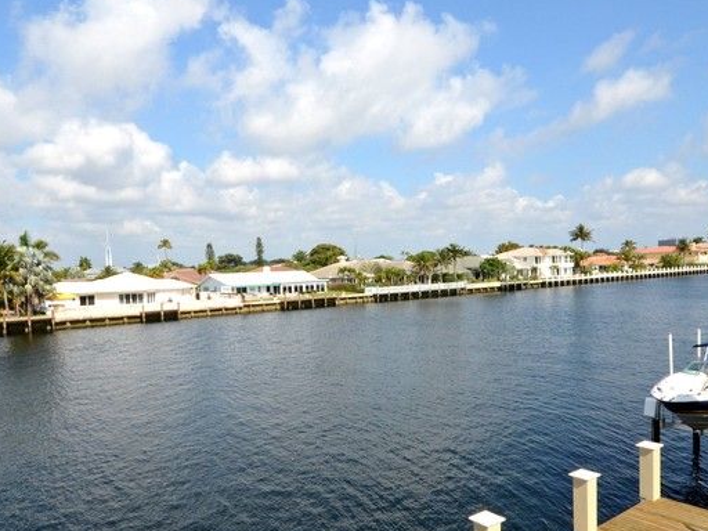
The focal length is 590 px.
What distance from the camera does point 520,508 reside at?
16246 millimetres

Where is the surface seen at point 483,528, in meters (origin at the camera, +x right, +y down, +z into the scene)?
(2.16, 4.43, 9.61)

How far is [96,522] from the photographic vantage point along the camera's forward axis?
16.5m

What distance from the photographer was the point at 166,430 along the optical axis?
2536cm

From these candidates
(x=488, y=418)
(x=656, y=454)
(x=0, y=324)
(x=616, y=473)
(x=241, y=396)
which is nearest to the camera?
(x=656, y=454)

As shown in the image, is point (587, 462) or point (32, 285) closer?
point (587, 462)

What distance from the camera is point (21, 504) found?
18.0 metres

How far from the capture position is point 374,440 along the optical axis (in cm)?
2306

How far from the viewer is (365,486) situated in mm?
18363

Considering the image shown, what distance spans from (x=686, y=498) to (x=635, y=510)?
604cm

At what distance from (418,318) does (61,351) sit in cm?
3833

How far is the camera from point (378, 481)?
735 inches

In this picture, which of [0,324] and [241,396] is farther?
[0,324]

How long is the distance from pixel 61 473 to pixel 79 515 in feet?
13.9

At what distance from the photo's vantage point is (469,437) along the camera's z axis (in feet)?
75.2

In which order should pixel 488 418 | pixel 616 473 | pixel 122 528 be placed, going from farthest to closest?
pixel 488 418
pixel 616 473
pixel 122 528

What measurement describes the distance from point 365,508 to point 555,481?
6.15 meters

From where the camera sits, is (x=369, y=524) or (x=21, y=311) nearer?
(x=369, y=524)

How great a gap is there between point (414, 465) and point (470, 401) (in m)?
9.30

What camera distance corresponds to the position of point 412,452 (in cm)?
2137

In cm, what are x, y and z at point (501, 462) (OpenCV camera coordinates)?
(511, 688, 1999)

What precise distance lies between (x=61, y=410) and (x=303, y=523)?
19.5 metres

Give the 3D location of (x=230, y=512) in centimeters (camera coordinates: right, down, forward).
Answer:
(-356, 719, 1681)
